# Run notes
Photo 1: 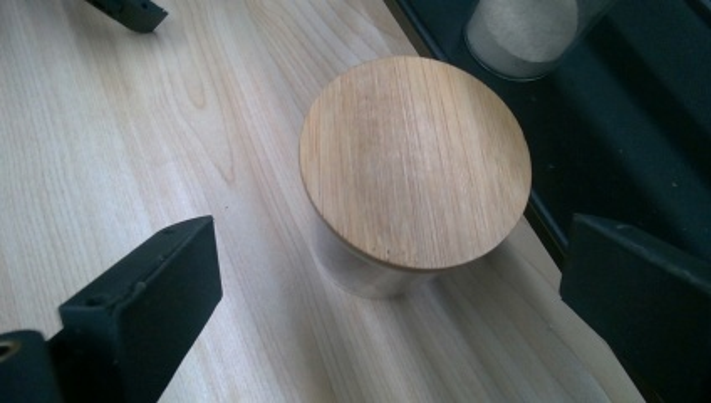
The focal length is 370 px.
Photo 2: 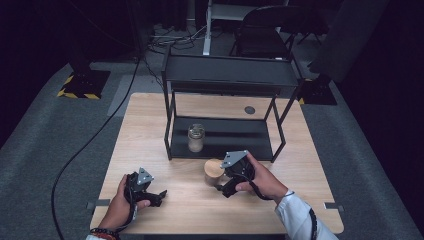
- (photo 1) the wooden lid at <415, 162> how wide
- Somewhere near 2.6 inches.
